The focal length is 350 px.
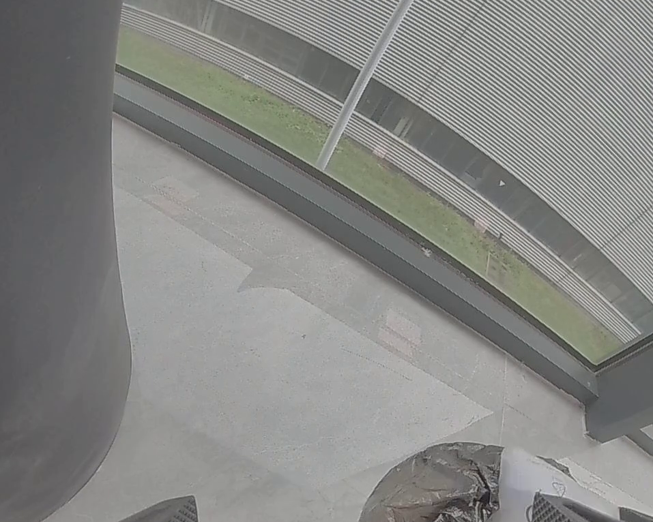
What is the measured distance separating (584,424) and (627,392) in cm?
12.0

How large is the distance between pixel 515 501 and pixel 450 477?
0.131ft

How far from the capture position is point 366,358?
0.502 meters

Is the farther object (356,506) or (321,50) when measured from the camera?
(321,50)

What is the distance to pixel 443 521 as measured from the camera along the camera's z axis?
13.4 cm

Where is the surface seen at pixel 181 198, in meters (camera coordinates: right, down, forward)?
(-0.237, -0.106, 0.568)

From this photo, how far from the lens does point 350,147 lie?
2.061 feet

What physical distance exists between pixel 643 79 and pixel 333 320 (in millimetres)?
592

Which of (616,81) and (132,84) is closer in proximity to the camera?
(616,81)

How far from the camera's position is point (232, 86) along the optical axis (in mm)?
636

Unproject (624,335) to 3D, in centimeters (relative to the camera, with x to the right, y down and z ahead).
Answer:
(64.0, 13.7, 59.6)

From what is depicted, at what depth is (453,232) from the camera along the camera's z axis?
0.639m

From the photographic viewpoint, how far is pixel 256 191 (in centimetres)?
64.0

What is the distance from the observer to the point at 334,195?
2.142 feet

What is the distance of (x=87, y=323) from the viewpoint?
179 millimetres

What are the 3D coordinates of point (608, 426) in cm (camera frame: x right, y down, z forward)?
(58.3, 32.1, 54.0)

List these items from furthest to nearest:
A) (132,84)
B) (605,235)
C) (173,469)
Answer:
(132,84)
(605,235)
(173,469)

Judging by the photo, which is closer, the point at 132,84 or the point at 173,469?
the point at 173,469

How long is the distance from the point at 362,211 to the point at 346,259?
0.099m

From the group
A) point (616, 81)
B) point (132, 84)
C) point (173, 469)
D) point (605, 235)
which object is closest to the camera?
point (173, 469)

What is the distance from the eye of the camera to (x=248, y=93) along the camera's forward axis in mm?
636

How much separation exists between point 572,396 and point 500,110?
608 mm
